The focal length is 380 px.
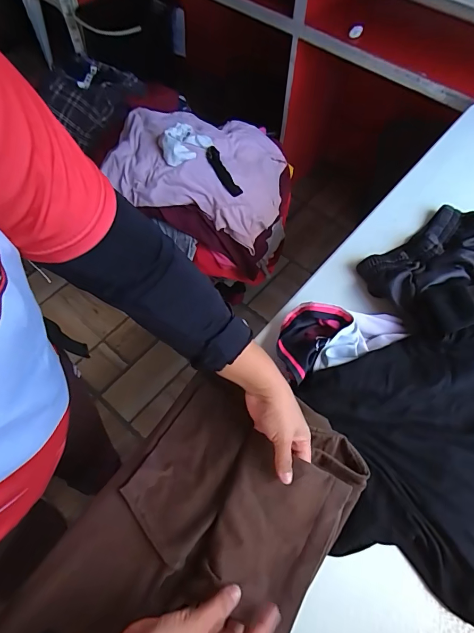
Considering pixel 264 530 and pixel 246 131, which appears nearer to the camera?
pixel 264 530

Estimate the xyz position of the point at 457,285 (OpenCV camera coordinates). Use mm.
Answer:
(323, -45, 554)

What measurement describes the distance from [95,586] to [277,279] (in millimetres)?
1250

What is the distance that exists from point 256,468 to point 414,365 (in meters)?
0.267

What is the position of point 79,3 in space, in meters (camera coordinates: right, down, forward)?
(-0.722, -1.439, 1.745)

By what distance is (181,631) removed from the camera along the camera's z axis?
345mm

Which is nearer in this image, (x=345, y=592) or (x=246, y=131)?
(x=345, y=592)

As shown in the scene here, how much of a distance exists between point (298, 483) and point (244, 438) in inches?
3.39

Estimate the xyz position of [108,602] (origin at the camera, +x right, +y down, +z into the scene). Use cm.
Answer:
(-14.1, 31.5, 41.8)

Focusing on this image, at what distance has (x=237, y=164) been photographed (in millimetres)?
1071

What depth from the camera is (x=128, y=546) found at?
0.450 m

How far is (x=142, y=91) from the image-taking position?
1365 mm

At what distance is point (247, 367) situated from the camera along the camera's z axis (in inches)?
16.64

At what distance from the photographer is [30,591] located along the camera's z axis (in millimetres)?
424

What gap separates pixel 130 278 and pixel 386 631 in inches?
19.51

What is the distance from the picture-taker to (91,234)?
0.954ft

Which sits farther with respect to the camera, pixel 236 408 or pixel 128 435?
pixel 128 435

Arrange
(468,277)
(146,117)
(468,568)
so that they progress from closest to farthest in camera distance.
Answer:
(468,568) → (468,277) → (146,117)

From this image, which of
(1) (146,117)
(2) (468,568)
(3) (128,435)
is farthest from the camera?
(3) (128,435)

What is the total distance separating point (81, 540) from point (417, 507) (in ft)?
1.353

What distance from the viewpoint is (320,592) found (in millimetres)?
475

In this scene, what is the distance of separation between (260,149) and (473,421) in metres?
0.901

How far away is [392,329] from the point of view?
579 millimetres
